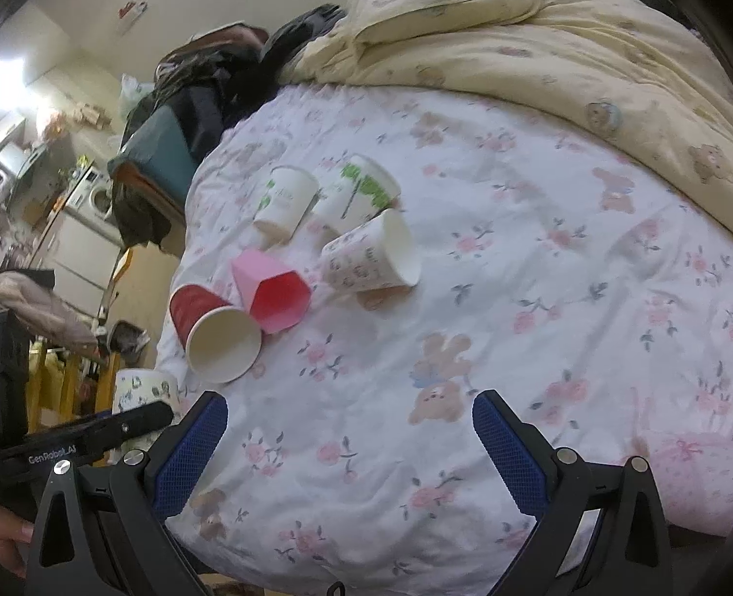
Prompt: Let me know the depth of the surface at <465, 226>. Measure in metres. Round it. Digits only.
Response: 0.29

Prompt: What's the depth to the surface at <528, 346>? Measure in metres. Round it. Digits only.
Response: 0.21

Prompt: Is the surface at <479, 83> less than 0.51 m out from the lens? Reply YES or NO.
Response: YES

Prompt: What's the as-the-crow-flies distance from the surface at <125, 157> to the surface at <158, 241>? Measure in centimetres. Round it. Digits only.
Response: 50

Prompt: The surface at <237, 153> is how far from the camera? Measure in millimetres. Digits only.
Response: 557

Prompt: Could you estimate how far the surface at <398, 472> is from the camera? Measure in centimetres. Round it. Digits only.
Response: 20

